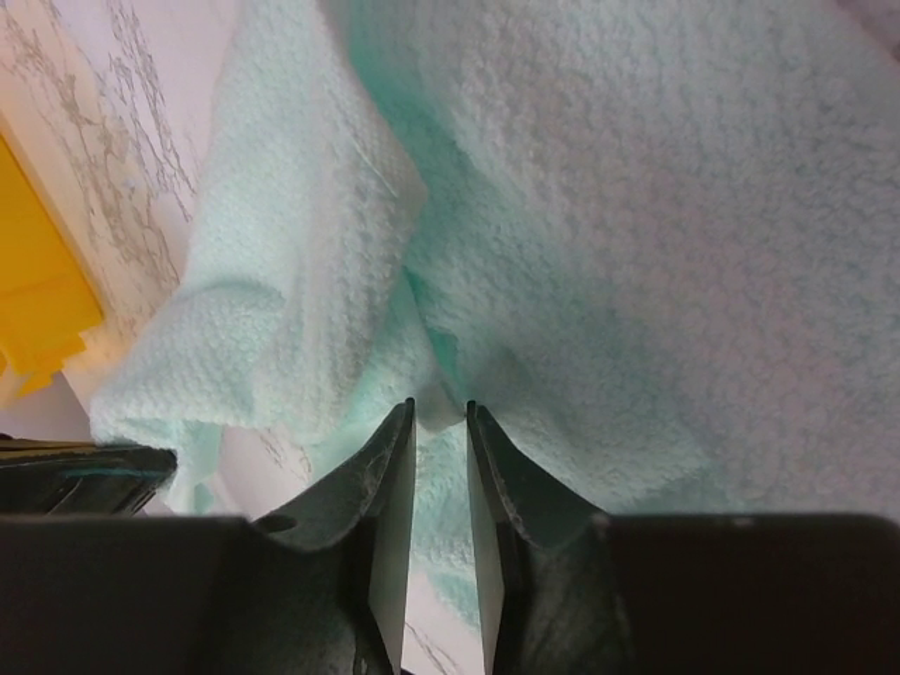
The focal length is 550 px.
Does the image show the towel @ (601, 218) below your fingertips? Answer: No.
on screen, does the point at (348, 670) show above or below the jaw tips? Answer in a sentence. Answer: The point at (348, 670) appears below the jaw tips in the picture.
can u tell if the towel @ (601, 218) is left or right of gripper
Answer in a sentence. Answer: That's right.
